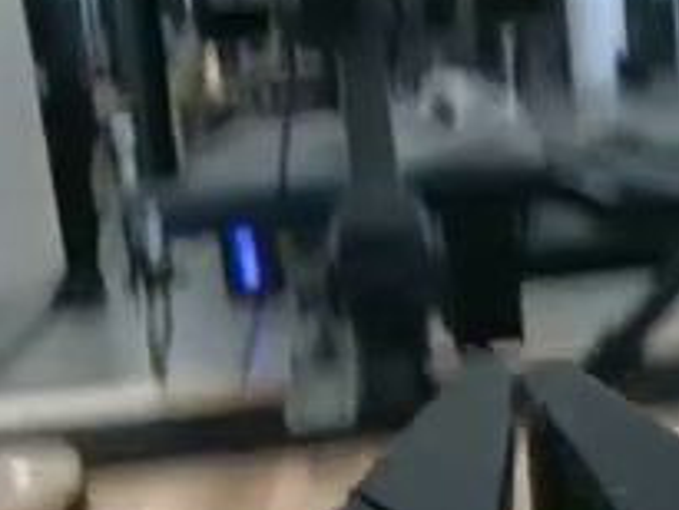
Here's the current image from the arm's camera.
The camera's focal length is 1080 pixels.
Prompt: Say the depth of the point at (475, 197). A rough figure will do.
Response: 1.14 metres

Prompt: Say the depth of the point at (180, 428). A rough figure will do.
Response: 0.82 metres

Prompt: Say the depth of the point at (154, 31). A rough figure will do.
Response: 1.41 metres

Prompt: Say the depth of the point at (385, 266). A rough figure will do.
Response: 0.76 metres

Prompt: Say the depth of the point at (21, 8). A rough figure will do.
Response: 0.65 metres

